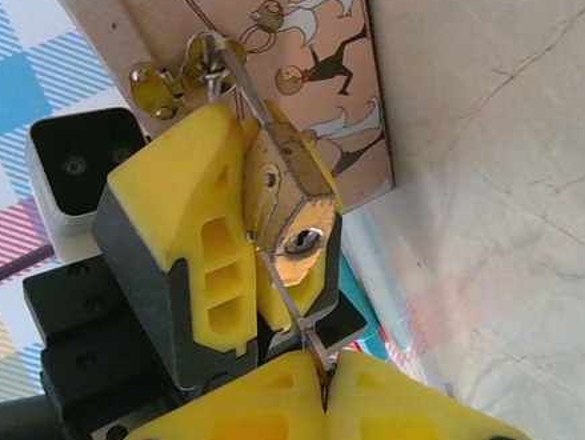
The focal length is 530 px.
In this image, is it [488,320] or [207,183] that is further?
[488,320]

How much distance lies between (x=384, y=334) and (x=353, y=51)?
41.4 cm

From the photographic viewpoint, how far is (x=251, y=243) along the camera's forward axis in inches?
5.22

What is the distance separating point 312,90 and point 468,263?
3.60 inches

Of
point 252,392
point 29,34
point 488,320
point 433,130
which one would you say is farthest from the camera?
point 29,34

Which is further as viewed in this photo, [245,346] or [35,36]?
[35,36]

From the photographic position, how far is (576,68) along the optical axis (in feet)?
0.315

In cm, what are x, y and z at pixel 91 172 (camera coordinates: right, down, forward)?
(-7.6, -1.8, 20.0)

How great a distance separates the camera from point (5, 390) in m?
0.709

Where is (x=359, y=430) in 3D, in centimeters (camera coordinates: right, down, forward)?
(0.9, 2.7, 6.9)

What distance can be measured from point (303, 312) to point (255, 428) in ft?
0.264

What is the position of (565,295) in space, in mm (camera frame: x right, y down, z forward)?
(76, 21, 142)

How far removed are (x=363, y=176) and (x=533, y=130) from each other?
114 mm

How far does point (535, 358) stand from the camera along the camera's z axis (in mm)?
184

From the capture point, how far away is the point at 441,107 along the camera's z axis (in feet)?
0.529

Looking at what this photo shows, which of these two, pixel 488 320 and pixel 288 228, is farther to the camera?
pixel 488 320

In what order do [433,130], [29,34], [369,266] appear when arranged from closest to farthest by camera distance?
[433,130] < [369,266] < [29,34]

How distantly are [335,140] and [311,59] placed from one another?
4.3 cm

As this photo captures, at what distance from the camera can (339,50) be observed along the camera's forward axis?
17.6cm

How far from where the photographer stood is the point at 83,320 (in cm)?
16.3

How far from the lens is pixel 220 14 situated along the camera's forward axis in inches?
5.69

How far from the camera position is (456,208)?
0.191 m

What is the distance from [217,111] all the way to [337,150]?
0.295ft
